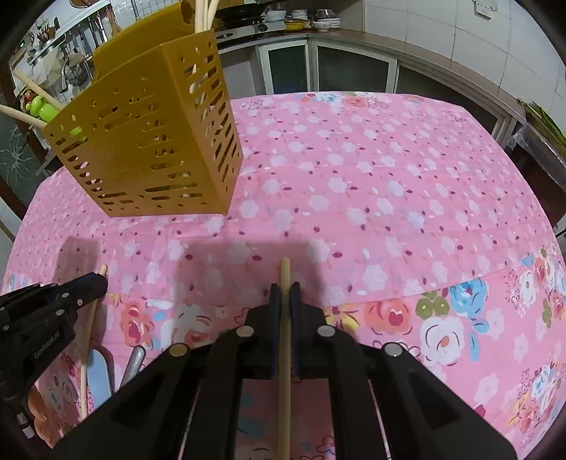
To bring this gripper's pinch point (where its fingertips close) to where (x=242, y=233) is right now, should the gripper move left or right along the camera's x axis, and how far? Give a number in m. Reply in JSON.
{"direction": "left", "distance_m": 0.030}

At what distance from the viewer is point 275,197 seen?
167mm

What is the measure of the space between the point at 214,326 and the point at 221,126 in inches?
5.48

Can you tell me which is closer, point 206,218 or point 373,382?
point 373,382

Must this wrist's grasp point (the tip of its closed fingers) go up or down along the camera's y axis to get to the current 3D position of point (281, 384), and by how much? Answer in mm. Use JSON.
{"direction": "down", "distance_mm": 46}

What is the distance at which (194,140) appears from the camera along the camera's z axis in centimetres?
11.0

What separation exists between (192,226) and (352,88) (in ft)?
3.731

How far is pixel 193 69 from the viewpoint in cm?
9.2

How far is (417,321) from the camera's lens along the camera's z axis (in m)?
0.108

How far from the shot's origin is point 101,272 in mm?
141

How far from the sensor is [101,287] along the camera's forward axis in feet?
0.432

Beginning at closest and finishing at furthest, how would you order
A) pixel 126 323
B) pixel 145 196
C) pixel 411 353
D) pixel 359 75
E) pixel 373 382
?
1. pixel 373 382
2. pixel 411 353
3. pixel 126 323
4. pixel 145 196
5. pixel 359 75

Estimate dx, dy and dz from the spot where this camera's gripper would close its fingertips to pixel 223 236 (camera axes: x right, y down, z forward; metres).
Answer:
(-0.045, -0.034, 0.024)

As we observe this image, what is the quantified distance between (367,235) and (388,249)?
0.059 feet

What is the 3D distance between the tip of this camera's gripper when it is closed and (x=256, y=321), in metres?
0.043

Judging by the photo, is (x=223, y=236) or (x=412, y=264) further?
(x=223, y=236)

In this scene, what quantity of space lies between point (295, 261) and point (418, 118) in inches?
10.57

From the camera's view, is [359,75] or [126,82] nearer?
[126,82]

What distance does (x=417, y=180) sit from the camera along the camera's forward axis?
16.8 cm

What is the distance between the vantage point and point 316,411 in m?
0.089

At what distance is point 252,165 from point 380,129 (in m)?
0.152

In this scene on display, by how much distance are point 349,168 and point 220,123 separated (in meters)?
0.113

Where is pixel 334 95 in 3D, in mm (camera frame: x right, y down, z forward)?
(73, -198, 263)

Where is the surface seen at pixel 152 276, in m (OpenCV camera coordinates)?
(-0.098, 0.033, 0.140)

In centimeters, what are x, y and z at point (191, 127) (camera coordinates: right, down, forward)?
(-5.2, -5.8, 10.4)

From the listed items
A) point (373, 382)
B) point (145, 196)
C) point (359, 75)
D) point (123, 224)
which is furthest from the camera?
point (359, 75)

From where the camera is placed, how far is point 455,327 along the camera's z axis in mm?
100
